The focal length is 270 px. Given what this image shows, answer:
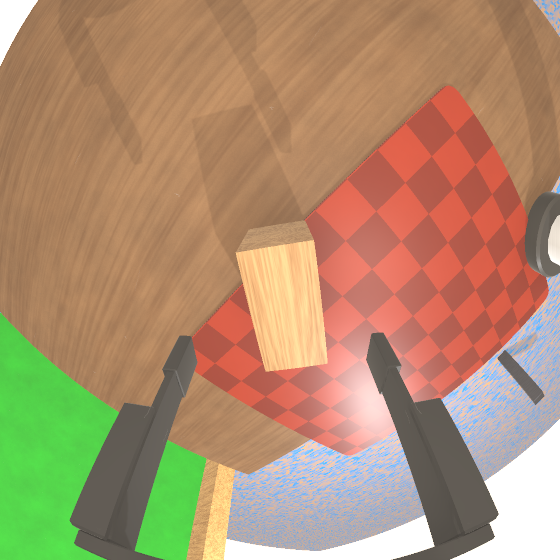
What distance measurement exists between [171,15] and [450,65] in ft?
0.730

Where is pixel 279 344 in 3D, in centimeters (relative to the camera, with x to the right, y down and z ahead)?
(0.0, 3.9, 16.0)

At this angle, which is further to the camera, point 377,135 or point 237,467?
point 237,467

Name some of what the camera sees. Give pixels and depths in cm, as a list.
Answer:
- block (284,295): 14.7 cm

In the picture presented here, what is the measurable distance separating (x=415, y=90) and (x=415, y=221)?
10.4 centimetres

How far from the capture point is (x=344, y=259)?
0.198 m

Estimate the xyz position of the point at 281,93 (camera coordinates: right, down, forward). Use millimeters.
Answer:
(1, -128, 153)

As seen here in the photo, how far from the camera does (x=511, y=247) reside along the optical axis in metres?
0.190

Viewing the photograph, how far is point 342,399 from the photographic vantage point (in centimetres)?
25.8

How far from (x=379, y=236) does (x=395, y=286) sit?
0.046 metres

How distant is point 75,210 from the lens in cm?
18.3

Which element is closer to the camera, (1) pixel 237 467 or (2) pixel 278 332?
(2) pixel 278 332

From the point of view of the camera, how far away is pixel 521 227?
7.14 inches

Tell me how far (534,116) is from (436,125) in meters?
0.135

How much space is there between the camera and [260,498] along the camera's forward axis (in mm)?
1943

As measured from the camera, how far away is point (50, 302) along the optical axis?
0.220 m

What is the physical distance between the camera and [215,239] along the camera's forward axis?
195mm

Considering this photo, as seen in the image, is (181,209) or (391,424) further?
(391,424)
